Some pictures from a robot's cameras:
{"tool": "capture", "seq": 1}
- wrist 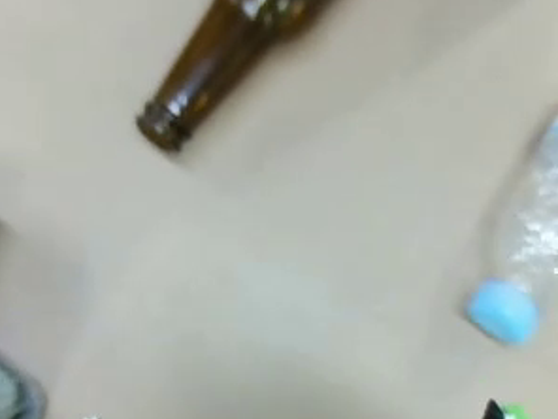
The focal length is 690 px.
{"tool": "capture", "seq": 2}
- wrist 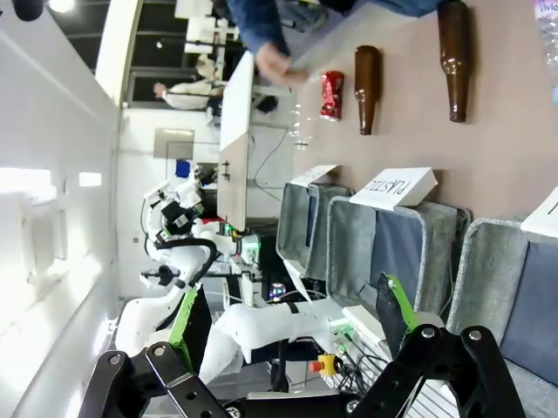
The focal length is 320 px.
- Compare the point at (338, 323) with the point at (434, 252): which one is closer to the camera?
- Pretty sure it's the point at (434, 252).
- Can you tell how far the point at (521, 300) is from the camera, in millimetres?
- I'd estimate 283 millimetres.
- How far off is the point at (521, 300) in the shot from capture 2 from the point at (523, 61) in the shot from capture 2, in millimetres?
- About 281 millimetres, straight-line.
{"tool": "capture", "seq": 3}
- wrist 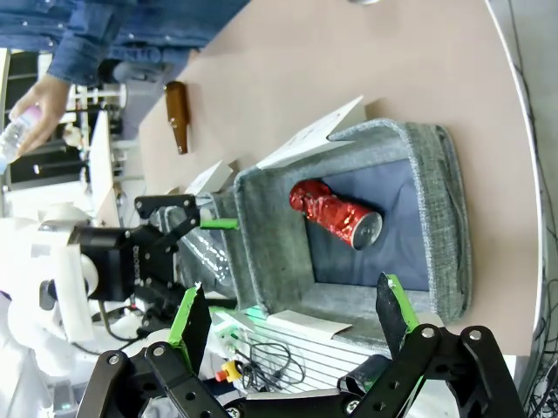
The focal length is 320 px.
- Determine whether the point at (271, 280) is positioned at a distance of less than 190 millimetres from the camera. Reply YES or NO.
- NO
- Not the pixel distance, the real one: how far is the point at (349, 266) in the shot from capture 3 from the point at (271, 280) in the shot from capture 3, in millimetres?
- Around 123 millimetres.
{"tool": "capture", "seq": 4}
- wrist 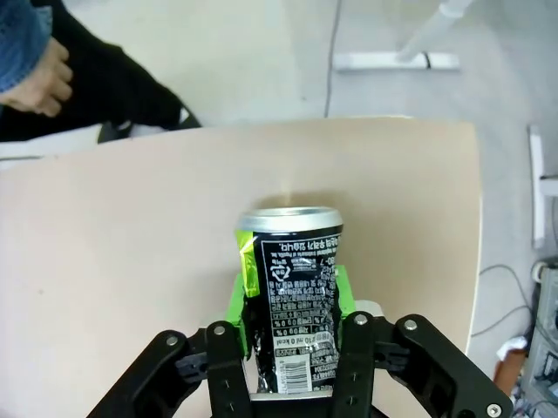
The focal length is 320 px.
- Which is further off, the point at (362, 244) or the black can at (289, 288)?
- The point at (362, 244) is more distant.
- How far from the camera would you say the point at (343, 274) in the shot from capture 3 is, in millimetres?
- Maybe 436 millimetres.
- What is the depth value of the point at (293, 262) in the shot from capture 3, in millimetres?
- The point at (293, 262) in the shot from capture 3 sits about 491 millimetres away.
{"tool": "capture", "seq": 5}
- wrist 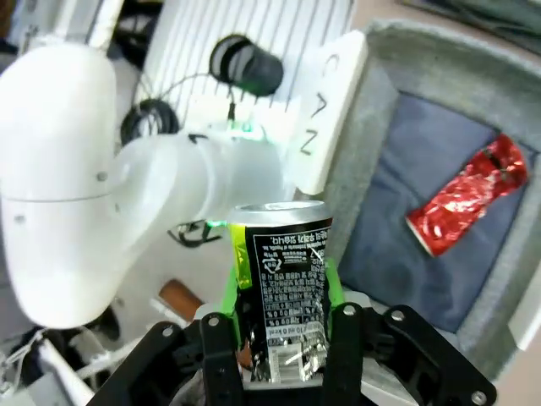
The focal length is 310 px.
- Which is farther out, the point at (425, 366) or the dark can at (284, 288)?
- the dark can at (284, 288)
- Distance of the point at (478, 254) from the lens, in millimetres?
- Close to 220 millimetres.
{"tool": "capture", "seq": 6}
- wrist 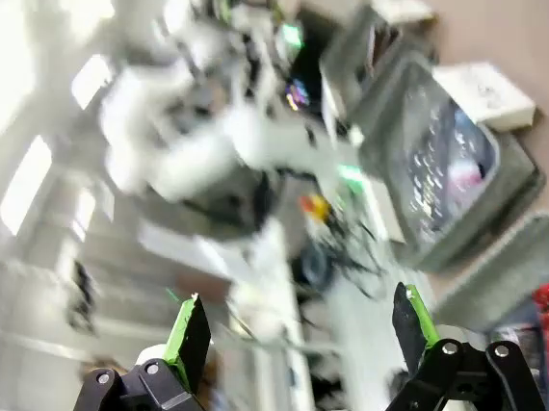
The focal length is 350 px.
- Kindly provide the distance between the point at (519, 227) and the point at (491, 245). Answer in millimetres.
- About 161 millimetres apart.
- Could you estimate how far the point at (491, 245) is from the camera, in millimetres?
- Approximately 403 millimetres.
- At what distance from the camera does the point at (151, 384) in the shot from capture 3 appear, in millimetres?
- Looks like 93 millimetres.
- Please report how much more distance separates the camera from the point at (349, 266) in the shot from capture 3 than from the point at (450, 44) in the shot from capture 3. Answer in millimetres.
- Around 184 millimetres deeper.
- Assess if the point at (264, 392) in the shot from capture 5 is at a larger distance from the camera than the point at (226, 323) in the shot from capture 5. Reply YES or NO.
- NO
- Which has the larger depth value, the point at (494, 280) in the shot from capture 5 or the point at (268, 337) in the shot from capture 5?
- The point at (494, 280) in the shot from capture 5.
